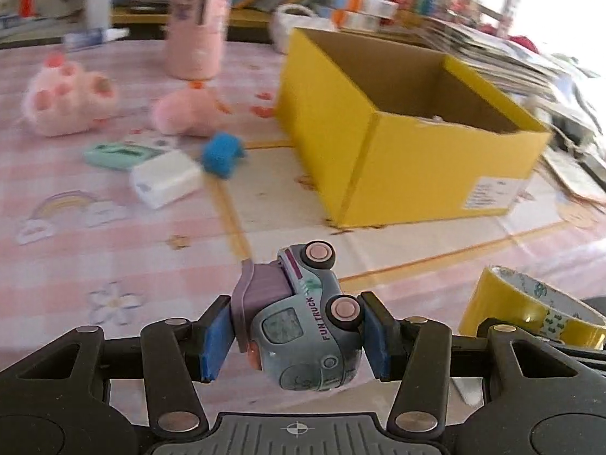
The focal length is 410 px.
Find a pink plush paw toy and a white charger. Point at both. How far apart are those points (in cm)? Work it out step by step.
Pink plush paw toy: at (67, 98), depth: about 35.5 cm
White charger: at (169, 176), depth: about 33.6 cm
Gap across the image: about 15.0 cm
Depth gap = 35.5 - 33.6 = 1.9 cm
Total distance = sqrt(gap across the image^2 + depth gap^2) = sqrt(15.0^2 + 1.9^2) = 15.1 cm
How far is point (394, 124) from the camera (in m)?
0.303
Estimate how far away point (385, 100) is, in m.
0.548
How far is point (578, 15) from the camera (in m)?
1.330
